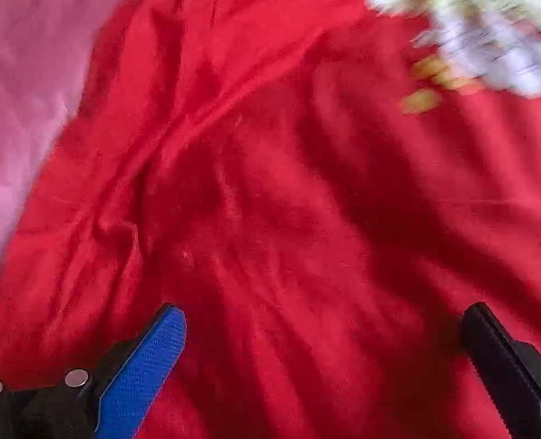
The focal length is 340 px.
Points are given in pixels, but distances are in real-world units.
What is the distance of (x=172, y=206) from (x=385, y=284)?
106 mm

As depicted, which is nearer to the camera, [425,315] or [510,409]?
[510,409]

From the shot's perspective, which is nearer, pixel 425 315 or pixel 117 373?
pixel 117 373

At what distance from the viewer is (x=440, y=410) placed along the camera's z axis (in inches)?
3.40

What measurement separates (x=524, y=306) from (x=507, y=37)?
0.253 metres

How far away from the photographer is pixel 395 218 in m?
0.133

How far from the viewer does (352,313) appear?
4.58 inches

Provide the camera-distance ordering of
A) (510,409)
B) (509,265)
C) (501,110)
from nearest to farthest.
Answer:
1. (510,409)
2. (509,265)
3. (501,110)

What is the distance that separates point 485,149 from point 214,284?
0.453ft

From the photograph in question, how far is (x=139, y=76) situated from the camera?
0.568 feet

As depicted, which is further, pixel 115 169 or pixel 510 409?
pixel 115 169

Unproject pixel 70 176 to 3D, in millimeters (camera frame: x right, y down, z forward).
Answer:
(-111, -23, 165)

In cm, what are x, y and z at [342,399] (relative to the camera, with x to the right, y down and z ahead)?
(2.1, 5.7, 9.5)

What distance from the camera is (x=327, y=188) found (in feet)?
0.504

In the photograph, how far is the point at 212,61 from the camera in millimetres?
198

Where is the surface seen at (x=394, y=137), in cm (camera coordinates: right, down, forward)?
(6.0, -4.0, 15.6)

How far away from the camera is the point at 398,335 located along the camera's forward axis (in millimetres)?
107

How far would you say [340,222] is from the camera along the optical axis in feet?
0.467

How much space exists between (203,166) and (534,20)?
0.378 m

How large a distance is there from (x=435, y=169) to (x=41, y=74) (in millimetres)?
220

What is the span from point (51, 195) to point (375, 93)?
193 millimetres

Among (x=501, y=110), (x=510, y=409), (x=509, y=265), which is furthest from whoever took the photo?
(x=501, y=110)

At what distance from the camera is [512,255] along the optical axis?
0.350ft
